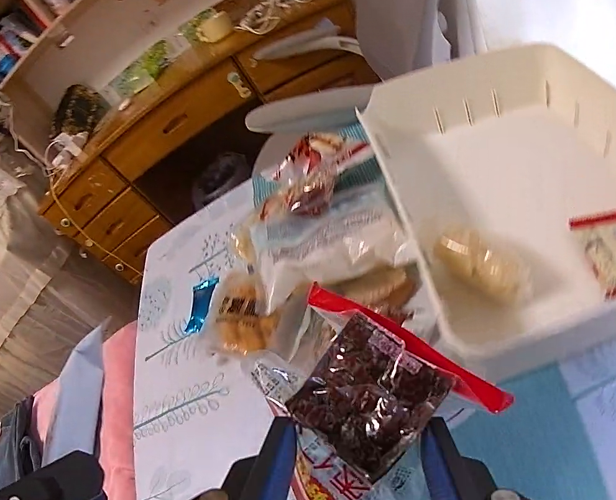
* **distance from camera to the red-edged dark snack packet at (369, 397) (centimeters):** 10
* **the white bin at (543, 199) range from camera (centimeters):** 31
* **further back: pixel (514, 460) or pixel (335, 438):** pixel (514, 460)
